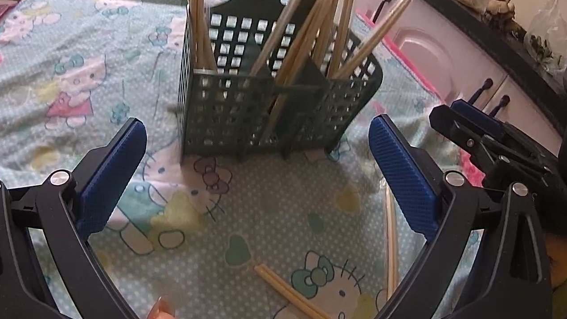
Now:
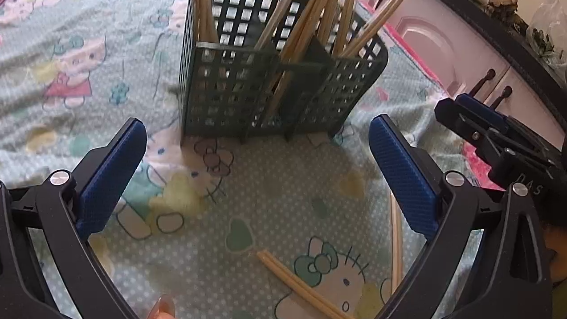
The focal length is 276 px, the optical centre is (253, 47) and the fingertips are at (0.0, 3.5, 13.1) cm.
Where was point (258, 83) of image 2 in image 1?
[254, 104]
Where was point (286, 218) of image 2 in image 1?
[283, 234]
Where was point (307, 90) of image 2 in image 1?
[303, 111]
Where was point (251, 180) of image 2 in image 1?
[249, 197]
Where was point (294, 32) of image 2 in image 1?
[290, 53]
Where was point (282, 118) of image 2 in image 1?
[279, 136]
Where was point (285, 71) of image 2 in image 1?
[281, 94]
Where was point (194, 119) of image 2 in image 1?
[193, 139]
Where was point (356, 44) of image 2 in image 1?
[351, 64]
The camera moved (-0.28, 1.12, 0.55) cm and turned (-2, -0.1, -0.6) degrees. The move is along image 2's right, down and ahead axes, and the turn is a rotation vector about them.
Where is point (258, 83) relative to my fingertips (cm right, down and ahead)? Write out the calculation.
Same point in image 1: (254, 104)
Lens distortion: too large to triangulate
Estimated depth ≈ 21.0 cm
Right of the camera = (x - centre x) · depth / focal length = (258 - 253) · 21.0 / 276 = 0.4 cm
Down from the camera = (y - centre y) · depth / focal length = (83 - 47) · 21.0 / 276 = 2.7 cm
Offset = (right, down, depth) - fingertips = (0.4, 2.7, 21.0) - (0.0, 3.5, 13.1) = (0.4, -0.8, 7.9) cm
Would closing now pinch that exact spot? no
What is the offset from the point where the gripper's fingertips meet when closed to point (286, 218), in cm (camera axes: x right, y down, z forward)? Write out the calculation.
Same point in image 1: (283, 234)
Lens distortion: too large to triangulate
Estimated depth ≈ 19.3 cm
Right of the camera ≈ 2.7 cm
Down from the camera ≈ 14.1 cm
Offset = (right, down, depth) - fingertips = (2.7, 14.1, 19.3) - (0.0, 3.5, 13.1) = (2.7, 10.6, 6.2) cm
Would closing now pinch that exact spot? no
